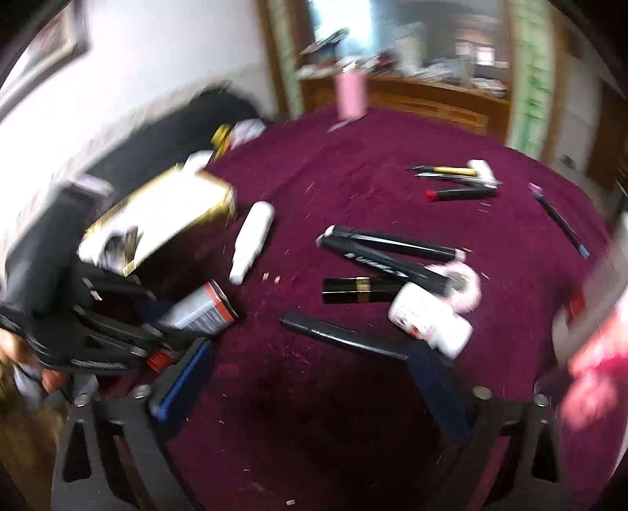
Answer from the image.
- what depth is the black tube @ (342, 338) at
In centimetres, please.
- Its depth is about 18.3 cm.
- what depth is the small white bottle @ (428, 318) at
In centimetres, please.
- Its depth is about 15.6 cm.
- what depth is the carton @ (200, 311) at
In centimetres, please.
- Its depth is about 18.3 cm.
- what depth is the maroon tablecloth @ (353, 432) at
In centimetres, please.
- Its depth is about 14.1 cm.
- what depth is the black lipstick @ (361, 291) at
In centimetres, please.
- Its depth is about 20.4 cm.
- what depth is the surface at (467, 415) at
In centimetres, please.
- Its depth is about 5.5 cm.
